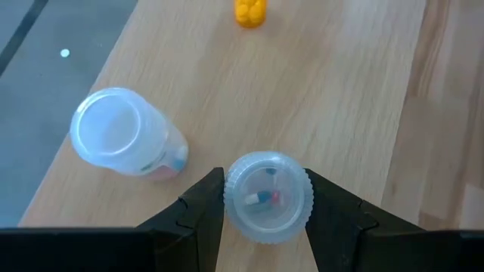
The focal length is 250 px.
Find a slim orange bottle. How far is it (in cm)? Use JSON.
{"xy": [246, 16], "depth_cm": 16.2}
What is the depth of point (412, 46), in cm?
16.4
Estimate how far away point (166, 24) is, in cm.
17.2
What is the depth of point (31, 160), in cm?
101.6
